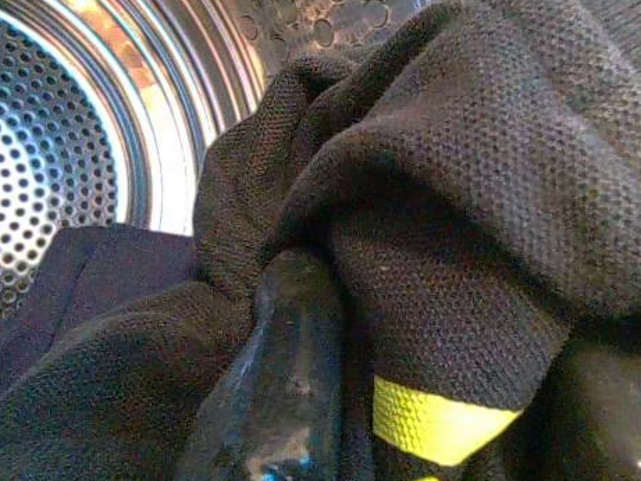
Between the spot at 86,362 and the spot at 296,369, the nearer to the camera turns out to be the spot at 296,369.
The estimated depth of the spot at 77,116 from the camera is 0.527 m.
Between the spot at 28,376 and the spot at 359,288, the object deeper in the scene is the spot at 28,376.
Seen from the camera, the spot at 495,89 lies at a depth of 0.060 m.
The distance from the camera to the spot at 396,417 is 0.068 m.
